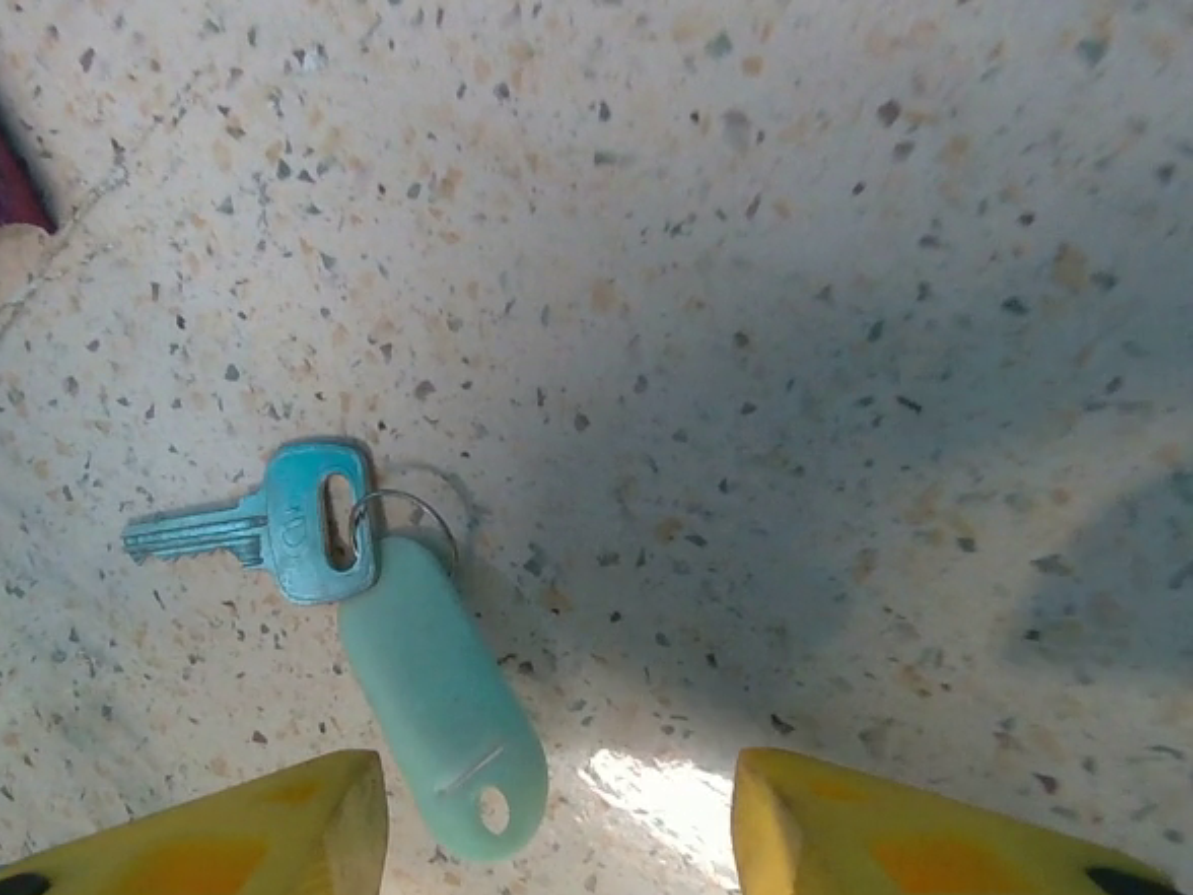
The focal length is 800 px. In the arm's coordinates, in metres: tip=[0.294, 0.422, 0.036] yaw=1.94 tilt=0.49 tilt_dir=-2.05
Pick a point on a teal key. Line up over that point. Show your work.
Teal key: pixel (311, 522)
Spot straight below the gripper: (608, 724)
Gap right in the picture ≈ -0.045 m
Gap up in the picture ≈ 0.028 m
Picture right, in the arm's axes = (cos(yaw), sin(yaw)) = (cos(1.94), sin(1.94)) = (-0.361, 0.933)
Picture up, in the arm's axes = (-sin(yaw), cos(yaw)) = (-0.933, -0.361)
Move = gap right * picture right + gap up * picture up = -0.045 * (-0.361, 0.933) + 0.028 * (-0.933, -0.361) = (-0.010, -0.052) m
Goal = tip + move = (0.294, 0.422) + (-0.010, -0.052) = (0.284, 0.370) m
Distance to move = sqrt((-0.010)^2 + (-0.052)^2) = 0.053 m
Lined up before moving (within 0.02 m)? 0.053 >= 0.02, so no
